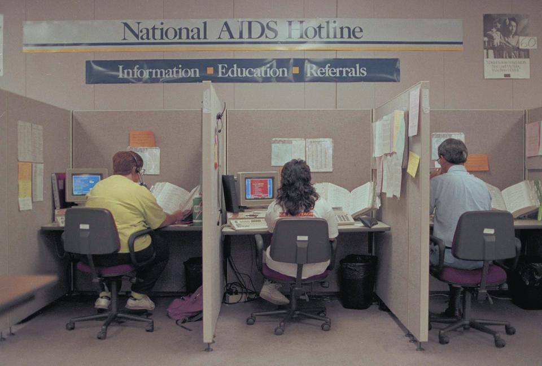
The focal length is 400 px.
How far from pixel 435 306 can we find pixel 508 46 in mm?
2410

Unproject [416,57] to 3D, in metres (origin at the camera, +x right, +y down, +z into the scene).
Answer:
(1.29, -1.11, 3.53)

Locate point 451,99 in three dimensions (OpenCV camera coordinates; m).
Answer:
(1.61, -0.74, 3.54)

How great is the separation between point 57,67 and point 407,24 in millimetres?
3134

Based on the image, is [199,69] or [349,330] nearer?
[349,330]

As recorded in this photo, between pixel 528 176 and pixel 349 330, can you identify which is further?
pixel 528 176

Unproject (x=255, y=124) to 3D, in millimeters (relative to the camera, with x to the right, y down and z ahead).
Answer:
(-117, -438, 2994)

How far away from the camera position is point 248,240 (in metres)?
3.05

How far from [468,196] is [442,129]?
98cm

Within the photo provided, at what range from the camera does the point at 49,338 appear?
7.61 feet

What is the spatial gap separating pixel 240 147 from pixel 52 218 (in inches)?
55.9

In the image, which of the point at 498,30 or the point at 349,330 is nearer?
the point at 349,330

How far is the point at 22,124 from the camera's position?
2.46 m

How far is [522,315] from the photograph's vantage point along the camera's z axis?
2668 millimetres

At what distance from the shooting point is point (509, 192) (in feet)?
9.52

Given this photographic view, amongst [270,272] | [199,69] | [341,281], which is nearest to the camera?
[270,272]

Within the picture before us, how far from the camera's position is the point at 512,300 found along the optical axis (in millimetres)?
2904

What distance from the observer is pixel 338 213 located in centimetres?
275

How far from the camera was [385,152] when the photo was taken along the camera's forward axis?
2539 mm

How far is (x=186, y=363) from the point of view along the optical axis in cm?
202

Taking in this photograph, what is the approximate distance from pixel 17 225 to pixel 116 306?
30.5 inches

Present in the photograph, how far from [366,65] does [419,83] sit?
4.92ft

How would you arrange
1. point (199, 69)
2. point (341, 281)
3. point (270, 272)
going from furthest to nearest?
point (199, 69) > point (341, 281) > point (270, 272)
